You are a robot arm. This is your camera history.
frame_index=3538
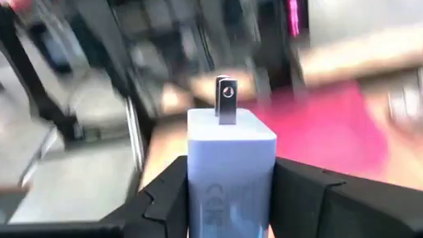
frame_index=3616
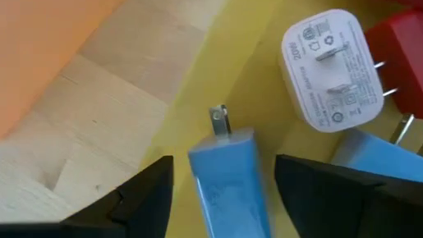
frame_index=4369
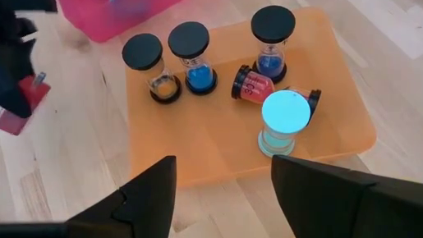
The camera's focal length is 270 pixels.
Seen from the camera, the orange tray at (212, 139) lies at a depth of 0.353 metres.
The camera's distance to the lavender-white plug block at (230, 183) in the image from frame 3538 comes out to 0.083 metres.
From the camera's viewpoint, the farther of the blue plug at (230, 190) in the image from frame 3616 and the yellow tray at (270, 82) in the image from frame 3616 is the yellow tray.
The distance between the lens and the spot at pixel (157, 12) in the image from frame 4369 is 0.444 metres.
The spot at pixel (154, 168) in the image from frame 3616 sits 0.090 metres from the camera.
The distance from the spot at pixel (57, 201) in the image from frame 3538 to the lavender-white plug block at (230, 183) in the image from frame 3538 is 2.019 metres.
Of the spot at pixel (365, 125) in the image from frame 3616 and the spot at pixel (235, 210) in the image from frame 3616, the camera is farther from the spot at pixel (365, 125) in the image from frame 3616.
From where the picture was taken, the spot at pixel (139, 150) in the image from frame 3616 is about 0.165 metres away.
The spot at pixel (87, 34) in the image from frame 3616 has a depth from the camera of 0.165 metres.
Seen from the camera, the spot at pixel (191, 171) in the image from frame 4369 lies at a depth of 0.341 metres.
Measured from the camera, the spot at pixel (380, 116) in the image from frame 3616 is 0.136 metres away.
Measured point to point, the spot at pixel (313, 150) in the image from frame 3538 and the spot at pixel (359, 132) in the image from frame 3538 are 0.097 metres apart.
